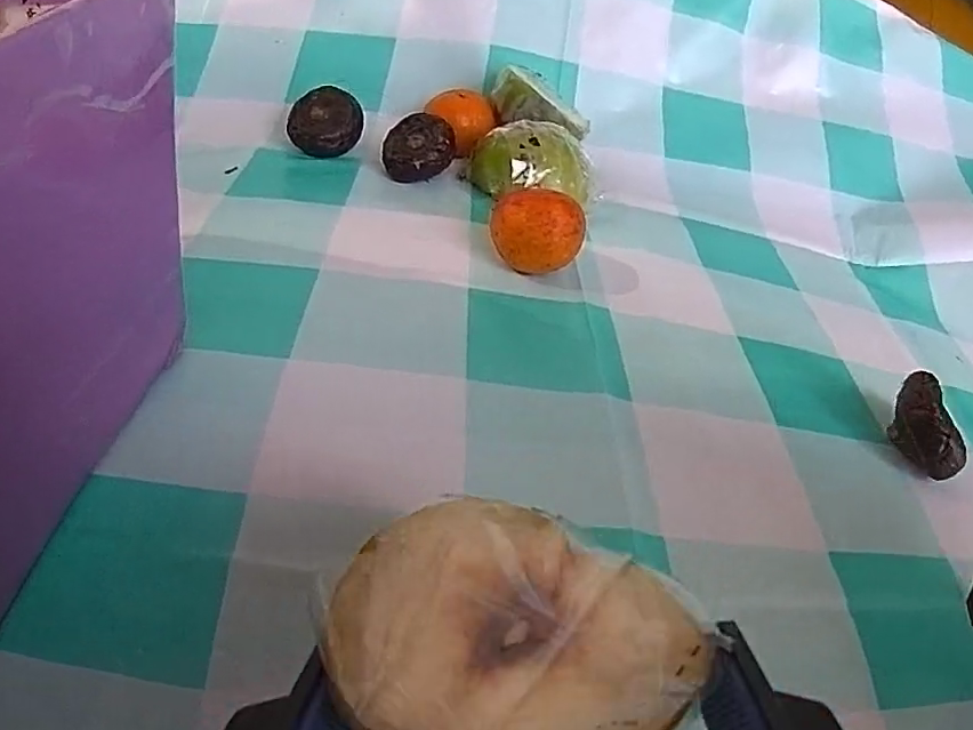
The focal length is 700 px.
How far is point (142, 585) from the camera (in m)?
0.15
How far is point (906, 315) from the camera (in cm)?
36.1
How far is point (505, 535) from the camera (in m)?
0.11
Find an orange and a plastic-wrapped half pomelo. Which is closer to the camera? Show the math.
Orange: pixel (539, 226), depth ≈ 25.9 cm
Plastic-wrapped half pomelo: pixel (527, 153), depth ≈ 30.5 cm
Comparison: 25.9 < 30.5
Answer: orange
